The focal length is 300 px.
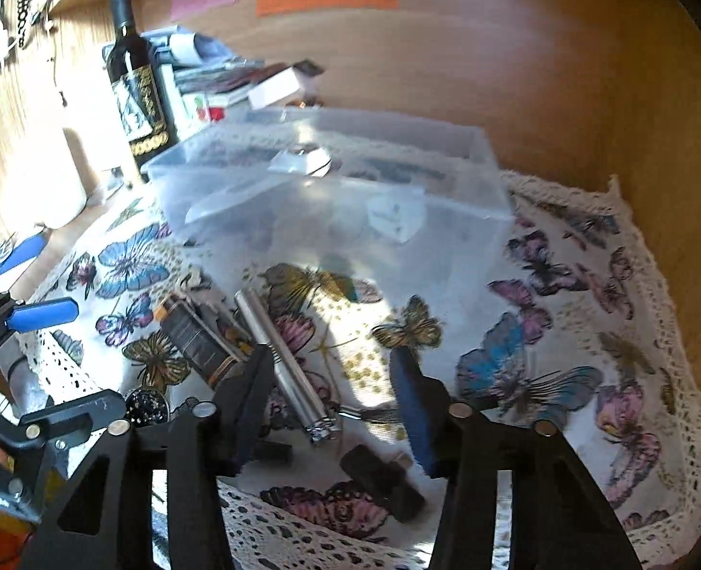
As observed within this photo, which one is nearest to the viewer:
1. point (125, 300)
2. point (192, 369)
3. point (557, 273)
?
point (192, 369)

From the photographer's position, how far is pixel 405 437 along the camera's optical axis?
5.11 inches

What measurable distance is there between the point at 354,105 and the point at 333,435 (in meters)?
0.406

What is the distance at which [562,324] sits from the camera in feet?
0.569

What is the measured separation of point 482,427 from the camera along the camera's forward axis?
71 millimetres

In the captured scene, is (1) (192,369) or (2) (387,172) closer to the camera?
(1) (192,369)

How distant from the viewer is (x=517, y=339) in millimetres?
168

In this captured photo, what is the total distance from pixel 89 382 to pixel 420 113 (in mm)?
458

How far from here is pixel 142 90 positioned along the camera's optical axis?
23.4 centimetres

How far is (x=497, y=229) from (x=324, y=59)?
1.186 feet

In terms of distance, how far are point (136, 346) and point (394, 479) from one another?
17.1 centimetres

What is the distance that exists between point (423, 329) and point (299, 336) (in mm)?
74

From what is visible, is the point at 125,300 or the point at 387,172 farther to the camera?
the point at 387,172

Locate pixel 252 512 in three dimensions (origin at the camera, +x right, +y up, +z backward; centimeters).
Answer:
(-4.2, -10.2, -9.9)

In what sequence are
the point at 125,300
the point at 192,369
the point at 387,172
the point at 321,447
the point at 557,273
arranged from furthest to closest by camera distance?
the point at 387,172 → the point at 557,273 → the point at 125,300 → the point at 192,369 → the point at 321,447

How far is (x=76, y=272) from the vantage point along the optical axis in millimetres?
182

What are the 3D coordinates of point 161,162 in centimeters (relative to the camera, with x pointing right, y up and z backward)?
(-15.2, 10.0, -19.1)

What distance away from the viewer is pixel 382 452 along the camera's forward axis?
0.124 metres

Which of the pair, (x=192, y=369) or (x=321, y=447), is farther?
(x=192, y=369)

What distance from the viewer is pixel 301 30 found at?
299mm

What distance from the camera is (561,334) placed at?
0.550ft

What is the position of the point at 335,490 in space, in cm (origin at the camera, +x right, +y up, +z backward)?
(-0.5, -9.2, -11.0)

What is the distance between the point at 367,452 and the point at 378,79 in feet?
1.359
